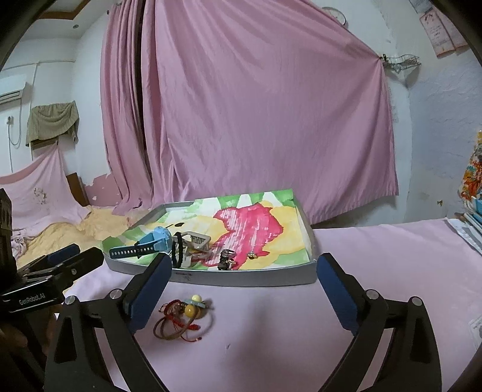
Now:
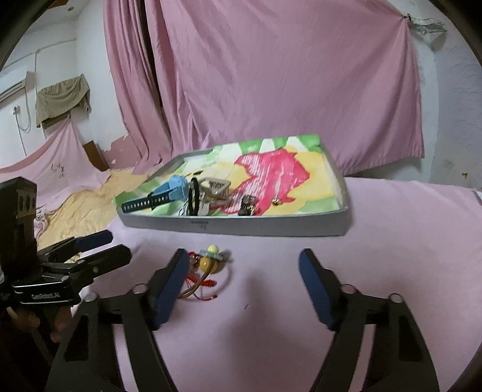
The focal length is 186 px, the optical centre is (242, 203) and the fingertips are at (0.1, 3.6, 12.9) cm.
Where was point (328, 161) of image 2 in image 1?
[300, 215]
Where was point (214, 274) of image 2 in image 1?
[198, 319]
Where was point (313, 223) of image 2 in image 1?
[285, 274]
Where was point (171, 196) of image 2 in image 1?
[156, 247]
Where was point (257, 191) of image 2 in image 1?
[234, 246]
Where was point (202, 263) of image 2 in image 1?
[187, 310]
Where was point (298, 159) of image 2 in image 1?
[273, 213]
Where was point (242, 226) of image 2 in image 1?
[222, 278]
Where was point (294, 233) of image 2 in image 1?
[269, 284]
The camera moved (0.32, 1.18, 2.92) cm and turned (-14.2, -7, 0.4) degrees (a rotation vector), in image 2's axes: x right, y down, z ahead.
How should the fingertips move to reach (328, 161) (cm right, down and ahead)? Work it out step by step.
Same point in image 1: (300, 215)
Lens distortion: small
With the camera's turn undone = (300, 215) rotated by (14.2, 7, -0.4) degrees = (327, 167)
Parallax in y = 167 - 161 = 6 px, too small to triangulate
Depth ≈ 28.7 cm
Right of the camera ≈ 14.6 cm
Down from the camera ≈ -7.2 cm
Offset = (right, down, depth) - fingertips = (14.6, -7.2, 28.7) - (0.1, 3.6, 12.9) = (14.5, -10.8, 15.8) cm
Would the fingertips close on that exact spot? no
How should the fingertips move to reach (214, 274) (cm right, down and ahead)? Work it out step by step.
Same point in image 1: (198, 319)
Lens distortion: too large to triangulate
Depth ≈ 17.8 cm
Right of the camera ≈ -2.9 cm
Down from the camera ≈ 7.2 cm
Offset = (right, down, depth) - fingertips = (-2.9, 7.2, 17.8) - (0.1, 3.6, 12.9) = (-3.0, 3.6, 4.9) cm
Would the fingertips close on that exact spot? no
